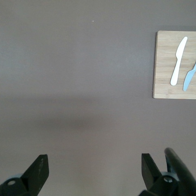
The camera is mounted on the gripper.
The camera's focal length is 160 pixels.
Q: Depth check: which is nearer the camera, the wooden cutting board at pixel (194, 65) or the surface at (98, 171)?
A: the wooden cutting board at pixel (194, 65)
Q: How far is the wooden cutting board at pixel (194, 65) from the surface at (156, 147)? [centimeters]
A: 33.5 centimeters
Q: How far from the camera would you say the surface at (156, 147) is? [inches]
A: 23.9 inches
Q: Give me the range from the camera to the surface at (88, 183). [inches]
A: 25.2 inches
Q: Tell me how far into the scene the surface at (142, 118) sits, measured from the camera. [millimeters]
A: 594 millimeters
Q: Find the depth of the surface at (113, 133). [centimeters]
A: 60.7 centimeters
